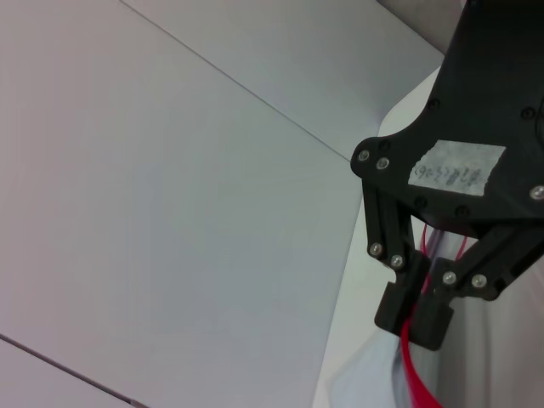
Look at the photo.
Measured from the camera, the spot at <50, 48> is 55 centimetres away.
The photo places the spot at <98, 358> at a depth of 46 centimetres.
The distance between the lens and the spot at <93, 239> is 50 centimetres.
